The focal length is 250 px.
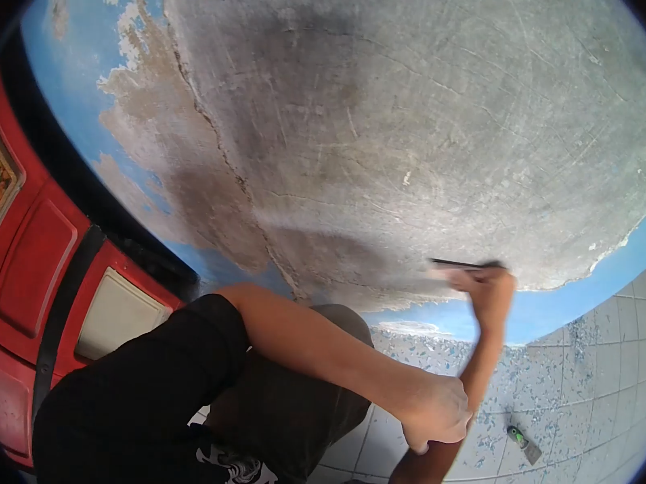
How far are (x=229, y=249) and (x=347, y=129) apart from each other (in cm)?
37.0

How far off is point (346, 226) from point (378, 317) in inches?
14.13

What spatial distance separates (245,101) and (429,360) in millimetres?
670

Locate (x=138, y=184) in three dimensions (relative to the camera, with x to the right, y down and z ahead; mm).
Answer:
(-338, -107, 357)

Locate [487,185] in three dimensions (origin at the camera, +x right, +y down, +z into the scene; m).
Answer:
(0.145, -0.051, 0.182)

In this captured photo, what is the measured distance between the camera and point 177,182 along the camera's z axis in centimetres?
32.4

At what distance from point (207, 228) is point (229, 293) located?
218 mm

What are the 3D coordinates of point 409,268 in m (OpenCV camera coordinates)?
(0.125, 0.039, 0.346)

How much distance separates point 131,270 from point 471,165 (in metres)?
0.711

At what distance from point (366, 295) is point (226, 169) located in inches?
13.68

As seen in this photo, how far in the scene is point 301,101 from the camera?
0.174 metres

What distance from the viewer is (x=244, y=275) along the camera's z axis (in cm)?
58.1

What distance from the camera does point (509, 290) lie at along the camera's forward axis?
251mm

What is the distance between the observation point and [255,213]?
0.338m

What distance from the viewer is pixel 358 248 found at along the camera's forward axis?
0.339 m

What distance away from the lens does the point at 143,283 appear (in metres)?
0.516

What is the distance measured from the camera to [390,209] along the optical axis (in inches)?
9.91

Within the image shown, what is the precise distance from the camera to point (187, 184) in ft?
1.051
